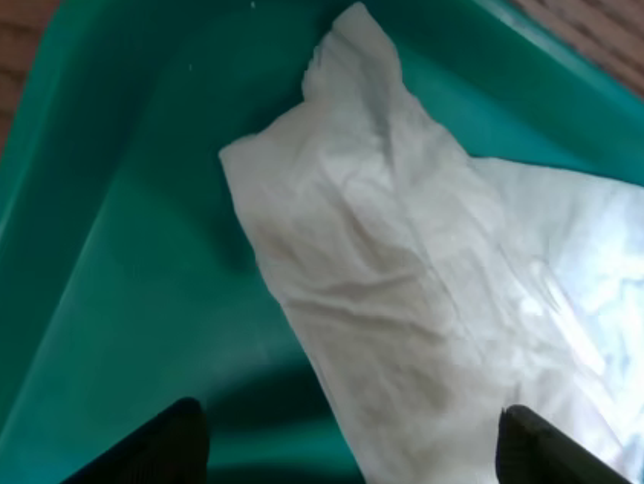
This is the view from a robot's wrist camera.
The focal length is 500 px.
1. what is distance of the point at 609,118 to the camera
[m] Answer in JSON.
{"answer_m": 0.093}
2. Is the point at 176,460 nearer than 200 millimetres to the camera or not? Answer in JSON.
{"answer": true}
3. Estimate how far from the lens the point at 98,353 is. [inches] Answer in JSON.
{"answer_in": 5.0}
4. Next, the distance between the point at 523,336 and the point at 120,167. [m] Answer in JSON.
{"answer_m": 0.096}
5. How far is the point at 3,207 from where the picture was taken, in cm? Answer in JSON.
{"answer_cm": 9.9}
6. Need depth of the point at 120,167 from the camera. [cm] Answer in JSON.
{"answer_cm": 10.8}
